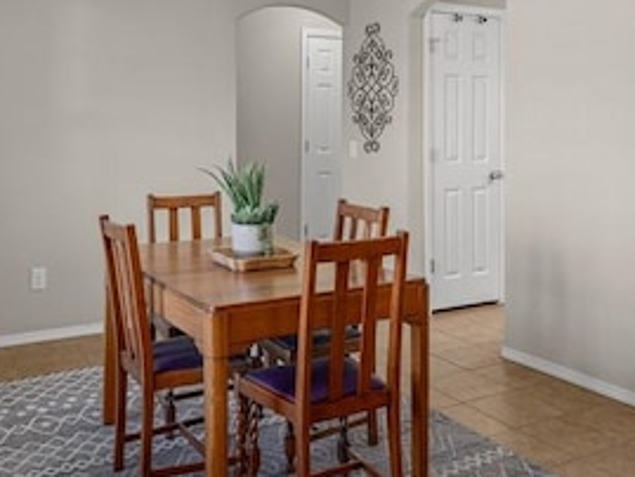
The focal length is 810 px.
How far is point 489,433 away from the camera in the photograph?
3.46 metres

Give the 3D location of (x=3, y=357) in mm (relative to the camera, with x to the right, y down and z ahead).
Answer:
(-1726, 648, 4591)

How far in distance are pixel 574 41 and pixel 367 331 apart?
216 cm

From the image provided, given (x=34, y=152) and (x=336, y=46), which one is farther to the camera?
(x=336, y=46)

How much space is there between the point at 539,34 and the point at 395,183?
163 centimetres

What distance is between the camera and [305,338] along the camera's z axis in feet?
7.93

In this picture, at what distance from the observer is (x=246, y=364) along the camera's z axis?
3.52 metres

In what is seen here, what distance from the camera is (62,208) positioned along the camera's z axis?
16.1 feet

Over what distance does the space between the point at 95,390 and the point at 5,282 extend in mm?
1172

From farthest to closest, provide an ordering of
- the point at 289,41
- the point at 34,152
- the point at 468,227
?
1. the point at 289,41
2. the point at 468,227
3. the point at 34,152

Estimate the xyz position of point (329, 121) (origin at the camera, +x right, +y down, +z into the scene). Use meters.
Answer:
(0.11, -1.04, 7.16)

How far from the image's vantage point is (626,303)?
3809 mm

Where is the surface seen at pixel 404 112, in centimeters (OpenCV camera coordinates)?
(58, -84, 534)

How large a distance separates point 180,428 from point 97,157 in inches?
95.1

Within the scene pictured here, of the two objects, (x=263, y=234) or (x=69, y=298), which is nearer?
(x=263, y=234)

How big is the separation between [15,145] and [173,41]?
1162 mm

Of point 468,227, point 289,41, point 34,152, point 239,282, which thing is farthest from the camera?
point 289,41

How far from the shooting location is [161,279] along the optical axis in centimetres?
290

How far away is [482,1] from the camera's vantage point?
5547 mm

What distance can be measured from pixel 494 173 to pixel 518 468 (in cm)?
304

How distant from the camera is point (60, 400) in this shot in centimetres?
389

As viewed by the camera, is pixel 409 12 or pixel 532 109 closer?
pixel 532 109

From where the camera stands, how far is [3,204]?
4.74m
